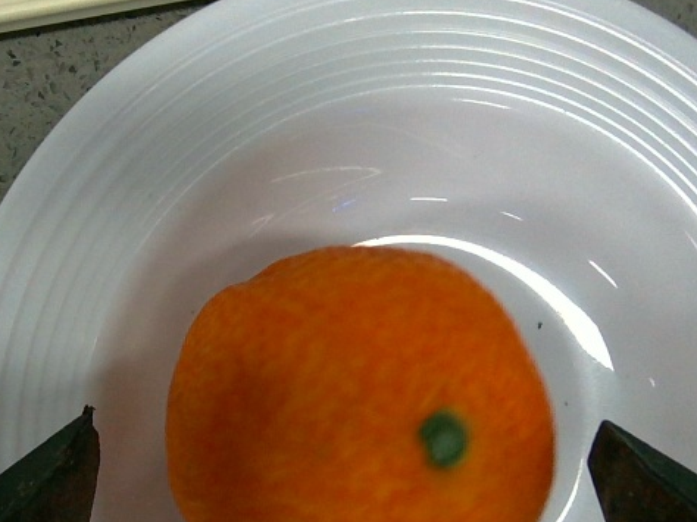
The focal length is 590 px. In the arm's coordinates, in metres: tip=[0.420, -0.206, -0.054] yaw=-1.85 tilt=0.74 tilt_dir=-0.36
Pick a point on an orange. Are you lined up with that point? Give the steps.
Orange: pixel (358, 440)
Spot straight below the gripper: (344, 440)
Error right in the image ≈ -0.002 m
Error up in the image ≈ -0.001 m
Image right, in the arm's axes = (cos(yaw), sin(yaw)) = (cos(-1.85), sin(-1.85)) = (-0.276, -0.961)
Image up, in the arm's axes = (-sin(yaw), cos(yaw)) = (0.961, -0.276)
Move = error right × image right + error up × image up = -0.002 × (-0.276, -0.961) + (-0.001) × (0.961, -0.276) = (0.000, 0.002) m
Target = tip + move = (0.420, -0.206) + (0.000, 0.002) = (0.420, -0.204) m
Distance to move = √(0.000² + 0.002²) = 0.002 m
Lined up (within 0.02 m)? 0.002 < 0.02, so yes
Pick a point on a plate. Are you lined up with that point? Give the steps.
Plate: pixel (255, 163)
Spot straight below the gripper: (344, 440)
Error right in the image ≈ -0.017 m
Error up in the image ≈ 0.062 m
Image right, in the arm's axes = (cos(yaw), sin(yaw)) = (cos(-1.85), sin(-1.85)) = (-0.276, -0.961)
Image up, in the arm's axes = (-sin(yaw), cos(yaw)) = (0.961, -0.276)
Move = error right × image right + error up × image up = -0.017 × (-0.276, -0.961) + 0.062 × (0.961, -0.276) = (0.064, -0.001) m
Target = tip + move = (0.420, -0.206) + (0.064, -0.001) = (0.484, -0.207) m
Distance to move = √(0.064² + (-0.001)²) = 0.064 m
Lined up (within 0.02 m)? 0.064 ≥ 0.02, so no
